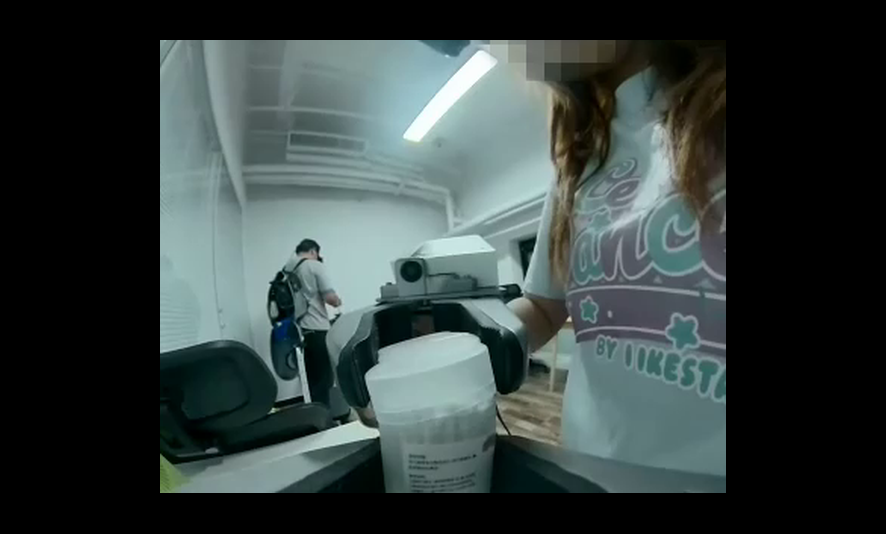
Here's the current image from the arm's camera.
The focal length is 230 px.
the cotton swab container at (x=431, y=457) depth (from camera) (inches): 2.2
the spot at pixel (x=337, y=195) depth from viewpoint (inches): 115.6
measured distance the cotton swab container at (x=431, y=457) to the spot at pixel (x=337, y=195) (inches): 132.3
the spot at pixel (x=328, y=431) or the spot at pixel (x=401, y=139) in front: spot at pixel (x=328, y=431)
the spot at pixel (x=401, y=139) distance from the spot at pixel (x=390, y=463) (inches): 133.3
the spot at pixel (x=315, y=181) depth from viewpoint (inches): 101.4
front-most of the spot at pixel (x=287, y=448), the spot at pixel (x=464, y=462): spot at pixel (x=464, y=462)
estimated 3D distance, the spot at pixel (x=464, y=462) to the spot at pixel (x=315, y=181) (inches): 124.2
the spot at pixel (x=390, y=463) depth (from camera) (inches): 2.3
